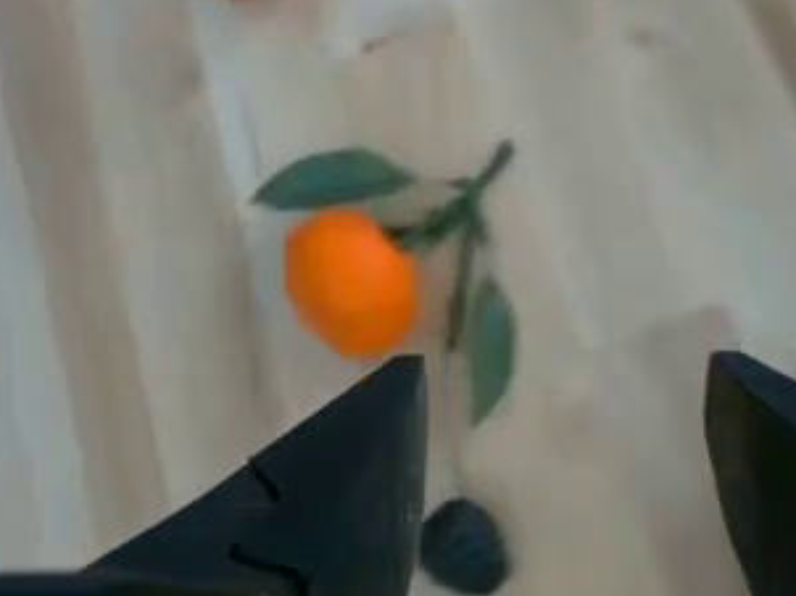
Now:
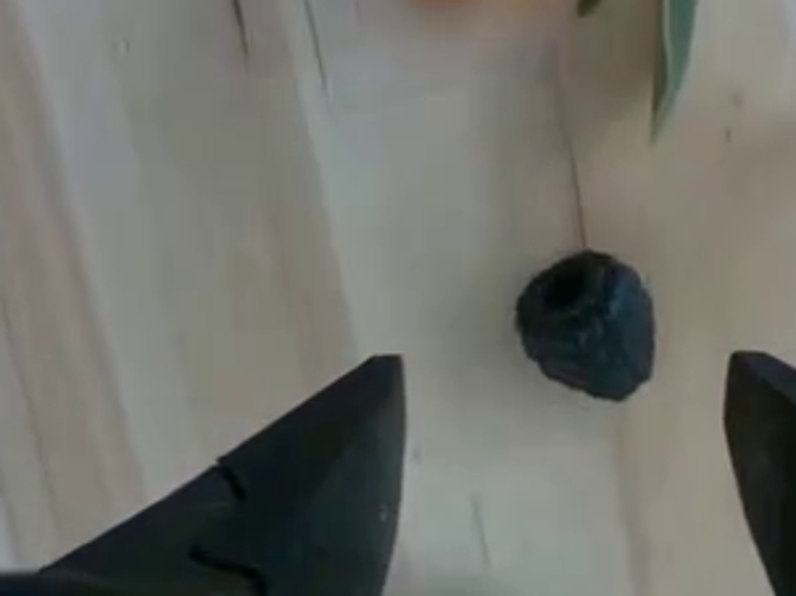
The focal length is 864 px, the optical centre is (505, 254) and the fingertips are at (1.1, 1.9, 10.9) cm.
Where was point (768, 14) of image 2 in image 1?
[561, 333]
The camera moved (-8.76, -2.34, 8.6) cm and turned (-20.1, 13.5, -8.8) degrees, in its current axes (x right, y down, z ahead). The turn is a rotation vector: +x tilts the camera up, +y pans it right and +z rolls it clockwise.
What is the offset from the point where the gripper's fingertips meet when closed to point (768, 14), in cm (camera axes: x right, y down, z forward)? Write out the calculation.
In image 1: (561, 333)
Lens distortion: small
Without the rotation = (561, 333) rotated by (20.1, -13.5, 8.8) degrees = (364, 15)
Parallax in x = 364 - 768 = -404 px
Pixels from centre = 364 - 505 = -141 px
Depth = (focal length * move right - pixels from centre * move ahead) / parallax = (864 * (-8.76) - (-141) * 8.6) / (-404) = (-7568.64 - (-1212.6)) / (-404) = -6356.04 / (-404) = 15.7 cm
Right of the camera = (x - centre x) * depth / focal length = (768 - 505) * 15.7 / 864 = 4.8 cm
Down from the camera = (y - centre y) * depth / focal length = (14 - 254) * 15.7 / 864 = -4.4 cm
Offset = (right, down, depth) - fingertips = (4.8, -4.4, 15.7) - (1.1, 1.9, 10.9) = (3.7, -6.3, 4.8) cm
Between the fingers? no
